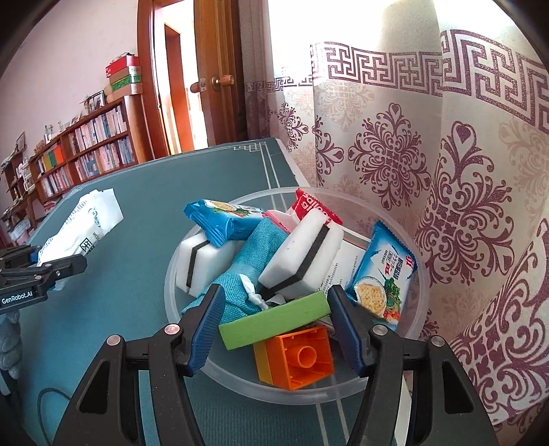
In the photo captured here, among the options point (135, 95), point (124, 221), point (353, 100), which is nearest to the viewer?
point (353, 100)

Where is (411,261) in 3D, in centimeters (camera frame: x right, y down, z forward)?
(11.5, 2.4, 15.1)

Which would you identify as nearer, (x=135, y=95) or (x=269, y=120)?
(x=269, y=120)

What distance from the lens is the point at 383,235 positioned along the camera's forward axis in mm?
160

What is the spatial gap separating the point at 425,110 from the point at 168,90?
1826 mm

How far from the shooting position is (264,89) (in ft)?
2.711

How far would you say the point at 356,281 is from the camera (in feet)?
0.410

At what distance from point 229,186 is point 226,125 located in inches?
24.86

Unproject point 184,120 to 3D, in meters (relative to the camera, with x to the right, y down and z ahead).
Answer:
(-1.083, -1.332, 2.088)

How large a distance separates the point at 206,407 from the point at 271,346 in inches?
3.03

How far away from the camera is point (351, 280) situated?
13.1cm

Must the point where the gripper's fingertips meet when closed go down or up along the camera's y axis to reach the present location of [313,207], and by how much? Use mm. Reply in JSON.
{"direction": "up", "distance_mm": 63}

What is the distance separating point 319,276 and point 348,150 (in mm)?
191

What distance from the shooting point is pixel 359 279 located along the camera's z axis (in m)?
0.127

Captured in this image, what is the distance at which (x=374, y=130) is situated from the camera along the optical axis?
230mm

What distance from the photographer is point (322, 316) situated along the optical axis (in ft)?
0.342

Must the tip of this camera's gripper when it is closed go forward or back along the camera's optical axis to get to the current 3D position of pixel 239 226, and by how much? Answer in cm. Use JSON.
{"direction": "forward", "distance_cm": 4.2}

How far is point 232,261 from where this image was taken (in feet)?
0.557

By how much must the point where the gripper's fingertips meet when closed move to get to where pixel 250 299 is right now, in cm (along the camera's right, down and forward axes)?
(-1.7, 0.8, 0.6)

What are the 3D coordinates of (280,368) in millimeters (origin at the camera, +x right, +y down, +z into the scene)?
(3, 73, 96)

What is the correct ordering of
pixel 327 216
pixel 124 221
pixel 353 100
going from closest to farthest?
pixel 327 216, pixel 353 100, pixel 124 221

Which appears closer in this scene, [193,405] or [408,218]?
[193,405]

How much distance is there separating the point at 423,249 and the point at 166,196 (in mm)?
389

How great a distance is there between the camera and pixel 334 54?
0.542ft

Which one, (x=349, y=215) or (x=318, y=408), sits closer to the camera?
(x=318, y=408)

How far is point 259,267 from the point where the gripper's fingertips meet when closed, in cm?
3.3

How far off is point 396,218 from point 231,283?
0.234 meters
